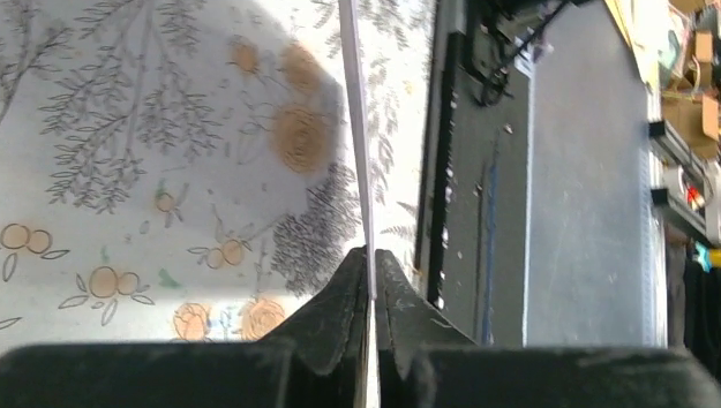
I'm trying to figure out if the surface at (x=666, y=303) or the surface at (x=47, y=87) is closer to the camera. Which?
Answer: surface at (x=47, y=87)
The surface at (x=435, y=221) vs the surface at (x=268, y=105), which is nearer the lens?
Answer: surface at (x=268, y=105)
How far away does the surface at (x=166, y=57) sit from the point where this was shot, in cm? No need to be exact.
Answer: 24
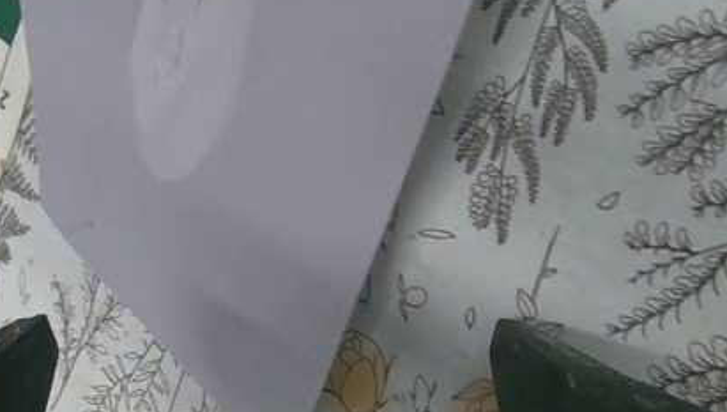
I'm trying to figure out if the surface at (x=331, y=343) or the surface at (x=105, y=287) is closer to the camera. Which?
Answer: surface at (x=331, y=343)
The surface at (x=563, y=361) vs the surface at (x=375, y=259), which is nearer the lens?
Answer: surface at (x=563, y=361)
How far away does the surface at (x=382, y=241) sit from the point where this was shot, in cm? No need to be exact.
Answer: 17
